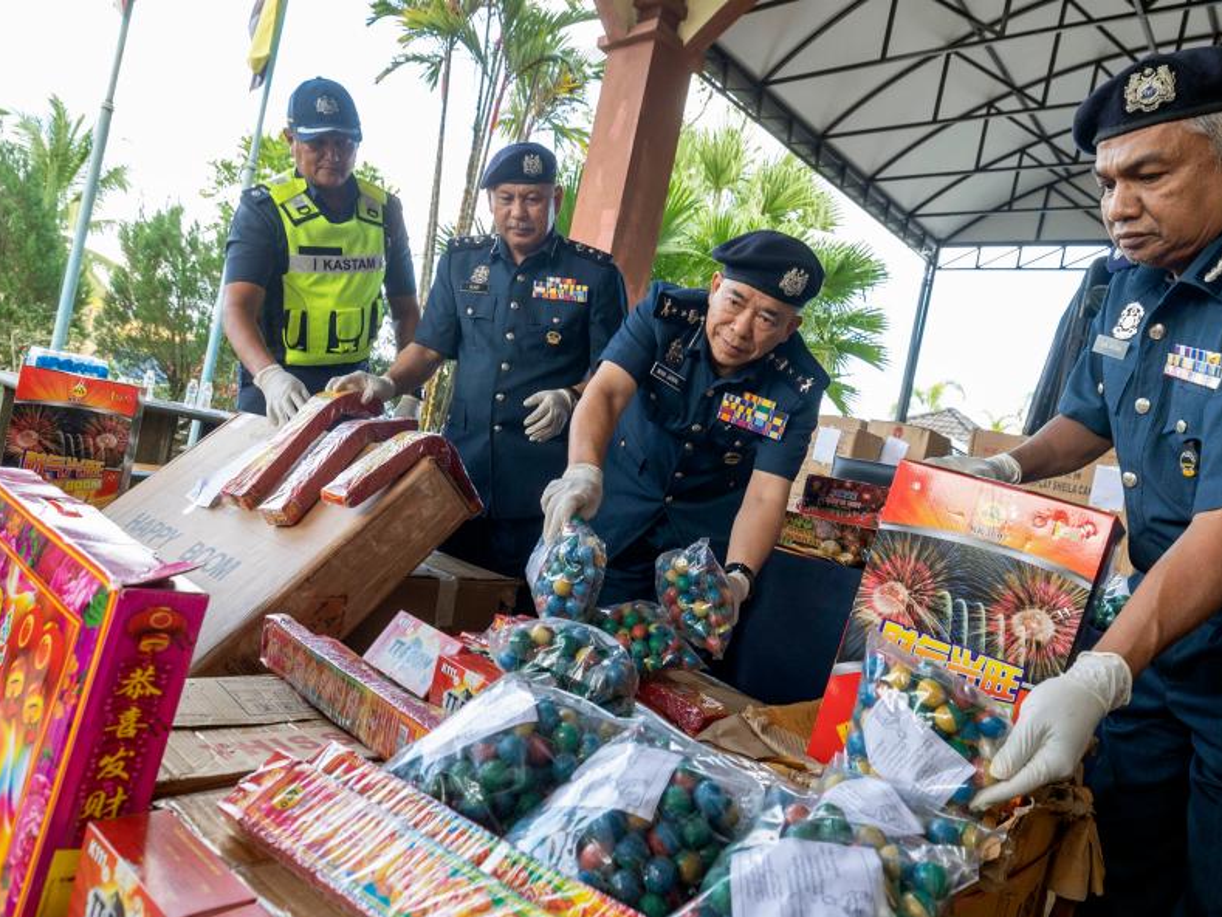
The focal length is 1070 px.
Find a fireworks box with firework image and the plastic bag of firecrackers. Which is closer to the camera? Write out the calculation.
Fireworks box with firework image: pixel (978, 581), depth ≈ 134.9 cm
Plastic bag of firecrackers: pixel (643, 820), depth ≈ 91.3 cm
Comparison: 91.3 < 134.9
Closer: plastic bag of firecrackers
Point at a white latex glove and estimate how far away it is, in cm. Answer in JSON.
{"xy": [1057, 727], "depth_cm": 116.4}
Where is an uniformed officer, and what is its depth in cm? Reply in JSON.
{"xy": [511, 350], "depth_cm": 254.7}
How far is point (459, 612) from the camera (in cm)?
187.7
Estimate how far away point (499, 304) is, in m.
2.57
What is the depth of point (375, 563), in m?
1.60
